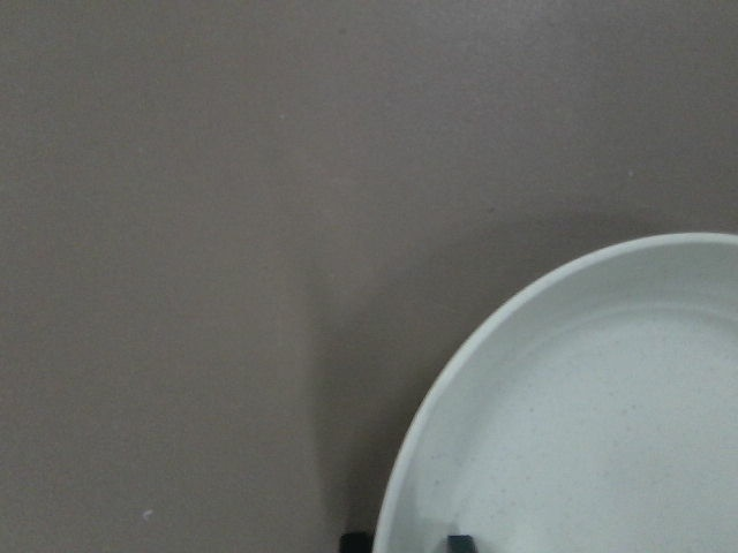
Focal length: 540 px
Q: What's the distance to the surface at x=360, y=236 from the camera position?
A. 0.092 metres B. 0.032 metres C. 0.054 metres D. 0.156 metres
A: D. 0.156 metres
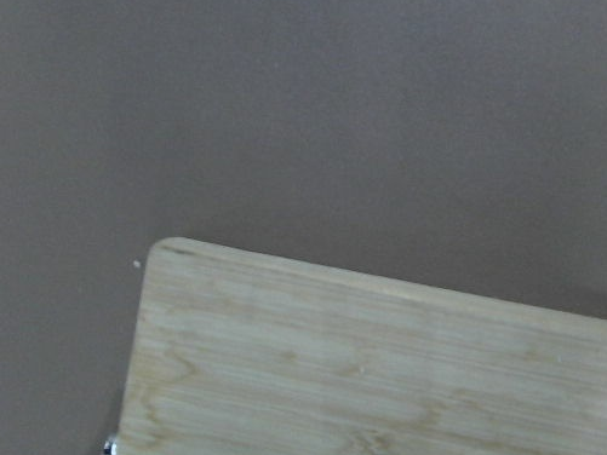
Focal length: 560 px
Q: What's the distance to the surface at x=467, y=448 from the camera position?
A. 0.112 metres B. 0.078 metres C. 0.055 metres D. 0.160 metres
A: D. 0.160 metres
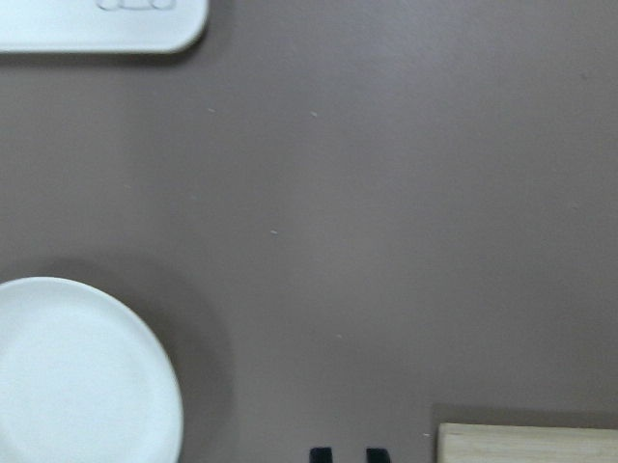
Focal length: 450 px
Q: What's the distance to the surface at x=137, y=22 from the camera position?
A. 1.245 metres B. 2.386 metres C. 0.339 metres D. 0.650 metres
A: C. 0.339 metres
